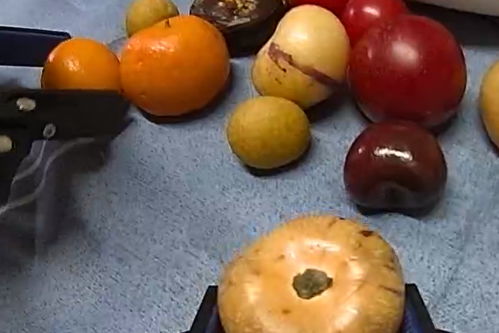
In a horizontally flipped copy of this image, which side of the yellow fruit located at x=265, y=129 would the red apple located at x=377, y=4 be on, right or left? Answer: left
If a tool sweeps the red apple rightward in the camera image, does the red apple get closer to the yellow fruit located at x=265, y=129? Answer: no
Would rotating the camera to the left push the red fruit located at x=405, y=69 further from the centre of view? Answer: yes
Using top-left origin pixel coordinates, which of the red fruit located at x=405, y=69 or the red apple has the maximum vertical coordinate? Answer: the red fruit
